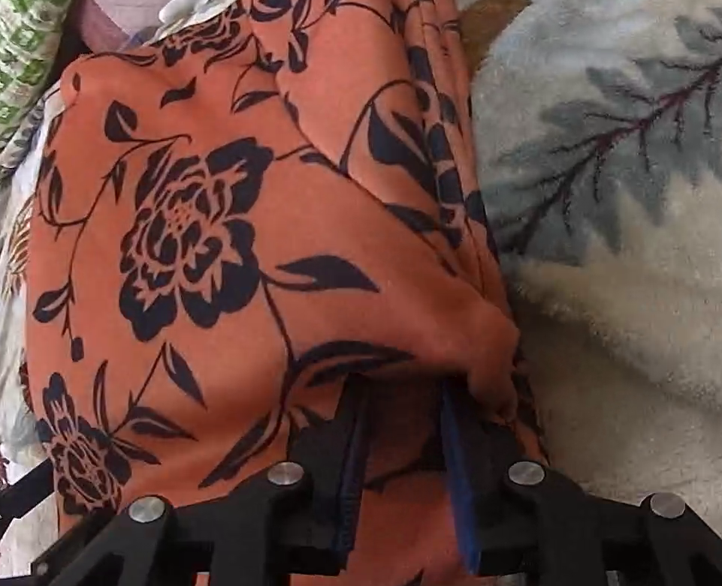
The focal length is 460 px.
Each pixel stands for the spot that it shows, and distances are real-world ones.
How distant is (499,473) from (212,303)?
86 mm

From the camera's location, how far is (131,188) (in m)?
0.162

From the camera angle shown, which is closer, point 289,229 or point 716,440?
point 716,440

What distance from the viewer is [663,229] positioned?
4.16 inches

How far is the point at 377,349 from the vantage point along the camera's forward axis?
0.104 metres

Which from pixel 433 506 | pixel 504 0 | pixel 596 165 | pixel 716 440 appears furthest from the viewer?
pixel 504 0

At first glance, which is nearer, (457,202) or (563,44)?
(457,202)

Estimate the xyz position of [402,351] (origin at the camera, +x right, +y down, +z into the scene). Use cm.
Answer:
(0.9, 1.3, 10.2)

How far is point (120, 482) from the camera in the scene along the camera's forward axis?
5.96 inches

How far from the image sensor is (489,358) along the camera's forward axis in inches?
3.90

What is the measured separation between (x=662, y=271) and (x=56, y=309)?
220 mm

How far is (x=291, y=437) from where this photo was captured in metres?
0.123

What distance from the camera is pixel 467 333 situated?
99 mm

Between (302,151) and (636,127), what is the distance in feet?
0.341

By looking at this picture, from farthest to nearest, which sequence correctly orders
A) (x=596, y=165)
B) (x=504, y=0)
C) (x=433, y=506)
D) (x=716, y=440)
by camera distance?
(x=504, y=0), (x=596, y=165), (x=433, y=506), (x=716, y=440)

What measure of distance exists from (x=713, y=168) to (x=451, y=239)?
8.2cm

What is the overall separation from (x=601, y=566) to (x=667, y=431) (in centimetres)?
5.3

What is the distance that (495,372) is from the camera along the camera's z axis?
0.329 feet

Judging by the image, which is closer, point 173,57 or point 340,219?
point 340,219

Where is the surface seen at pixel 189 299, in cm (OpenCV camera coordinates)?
(-5.0, 0.2, 12.9)

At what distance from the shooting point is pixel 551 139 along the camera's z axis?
5.42 inches

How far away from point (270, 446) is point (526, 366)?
0.243ft

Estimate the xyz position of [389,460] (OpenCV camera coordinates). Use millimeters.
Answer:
(7, 42, 110)
